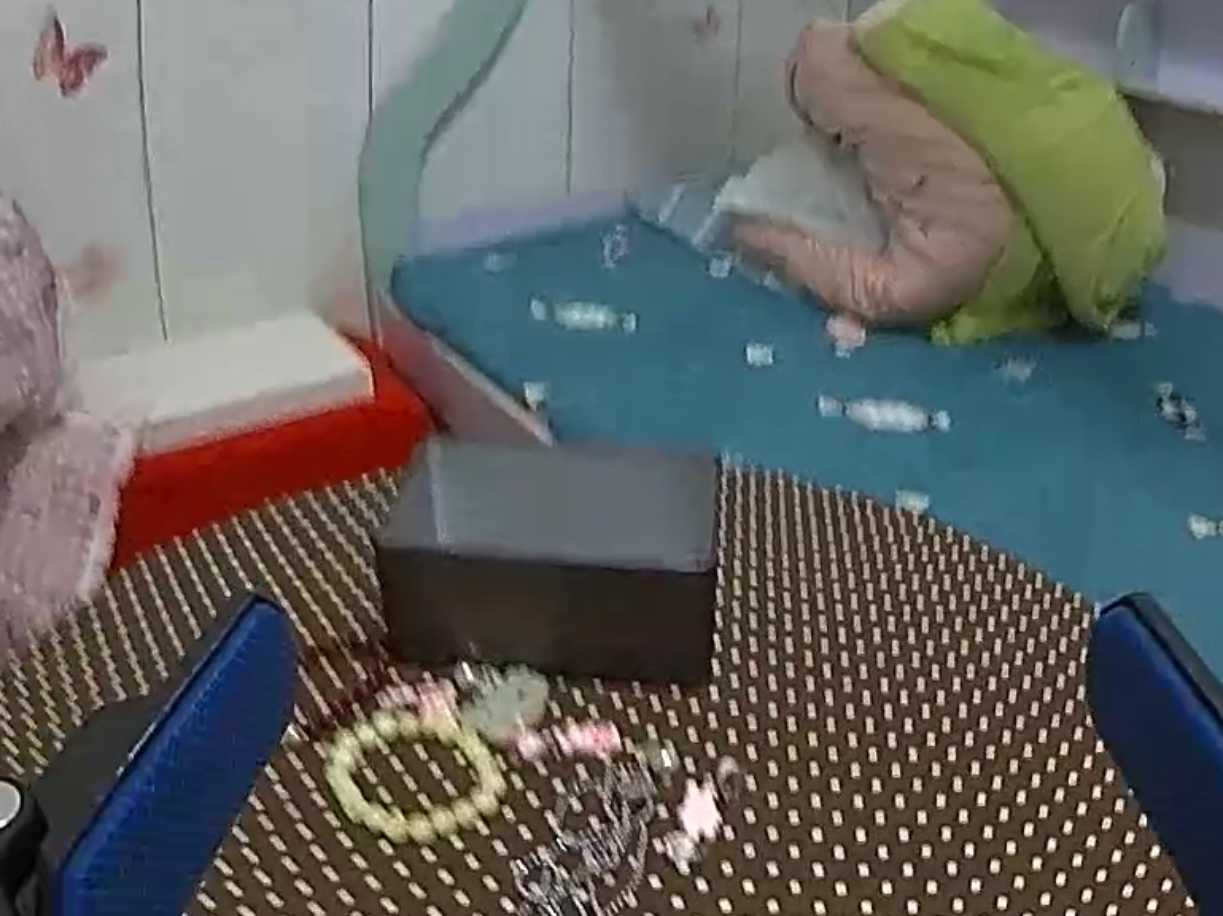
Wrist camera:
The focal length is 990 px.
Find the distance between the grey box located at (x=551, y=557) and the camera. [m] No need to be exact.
0.38
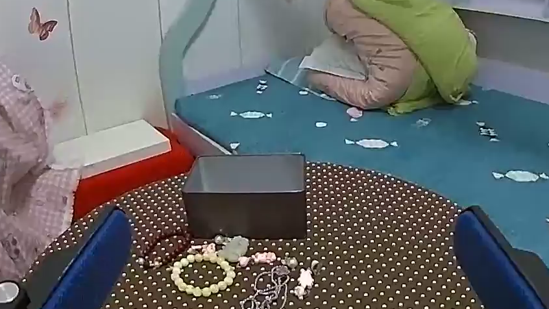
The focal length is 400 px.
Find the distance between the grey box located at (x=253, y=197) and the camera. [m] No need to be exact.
0.44
